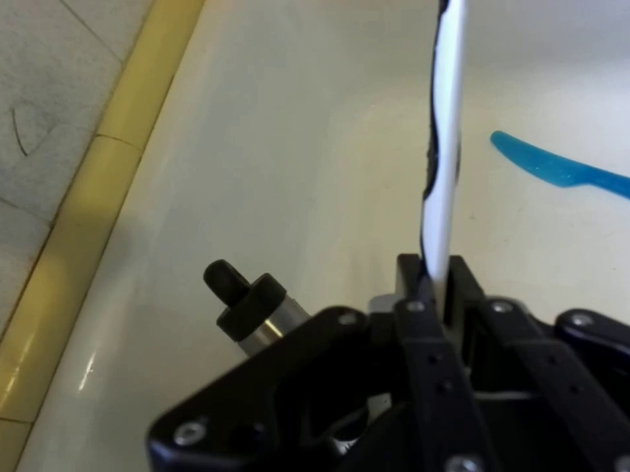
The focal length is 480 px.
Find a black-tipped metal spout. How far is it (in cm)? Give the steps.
Pixel: (256, 308)
Edge pixels: (219, 327), (274, 278)
Apparent size = √((274 − 219)² + (327 − 278)²) = 74 px
Actual size ≈ 3.5 cm
Distance from the camera = focal length × actual size / apparent size = 480 × 3.5 / 74 = 22.7 cm
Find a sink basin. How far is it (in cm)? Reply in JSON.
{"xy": [247, 163], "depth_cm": 33.8}
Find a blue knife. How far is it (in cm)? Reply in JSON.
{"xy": [621, 183], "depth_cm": 34.4}
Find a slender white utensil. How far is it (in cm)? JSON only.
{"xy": [447, 130], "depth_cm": 14.3}
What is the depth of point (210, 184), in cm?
30.8
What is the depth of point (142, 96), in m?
0.290
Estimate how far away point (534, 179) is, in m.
0.367
